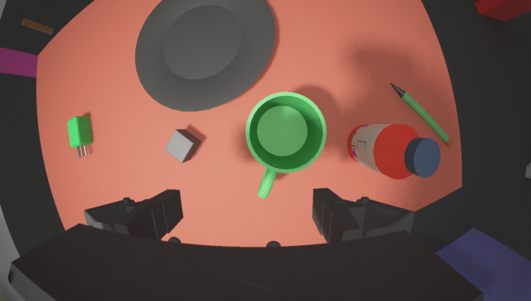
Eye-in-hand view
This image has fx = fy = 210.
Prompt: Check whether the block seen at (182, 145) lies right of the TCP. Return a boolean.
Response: False

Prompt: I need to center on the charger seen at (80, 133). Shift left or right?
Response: Left

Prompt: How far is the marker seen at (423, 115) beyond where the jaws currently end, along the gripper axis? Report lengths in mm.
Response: 99 mm

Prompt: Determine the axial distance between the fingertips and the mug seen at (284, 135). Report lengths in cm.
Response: 11.2 cm

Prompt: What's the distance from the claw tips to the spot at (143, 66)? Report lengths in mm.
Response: 231 mm

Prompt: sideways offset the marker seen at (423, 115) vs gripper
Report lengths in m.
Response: 0.229 m right

